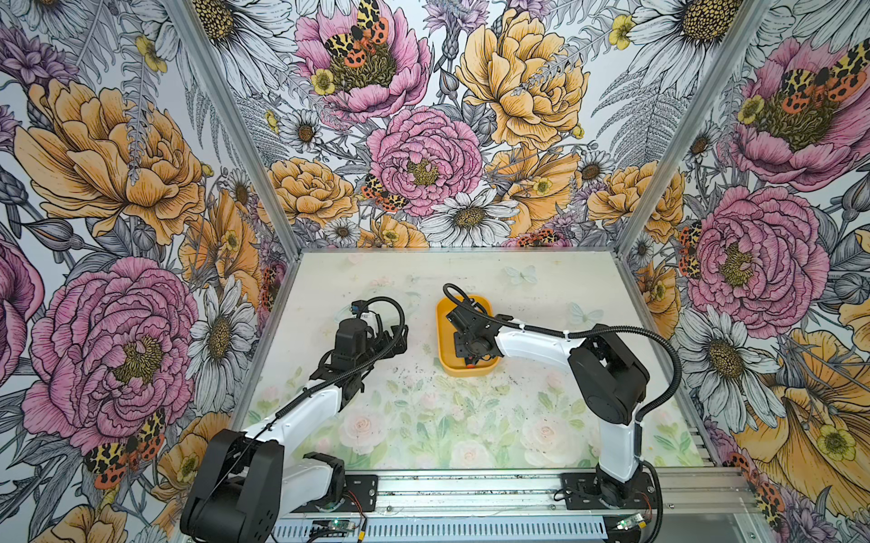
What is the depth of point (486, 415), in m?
0.870
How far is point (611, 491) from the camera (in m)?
0.651
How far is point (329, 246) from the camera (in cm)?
127.4
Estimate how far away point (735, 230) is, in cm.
79.9
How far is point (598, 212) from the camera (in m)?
1.160
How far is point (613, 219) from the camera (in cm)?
118.5
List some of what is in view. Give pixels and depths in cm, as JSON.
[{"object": "aluminium front rail frame", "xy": [739, 506], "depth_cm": 74.7}]
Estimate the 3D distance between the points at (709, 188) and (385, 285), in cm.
94.5
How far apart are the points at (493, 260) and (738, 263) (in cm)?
66.4
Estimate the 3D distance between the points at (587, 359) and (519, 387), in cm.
43.8
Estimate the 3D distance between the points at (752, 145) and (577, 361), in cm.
67.7
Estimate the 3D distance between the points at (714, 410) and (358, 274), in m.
1.078
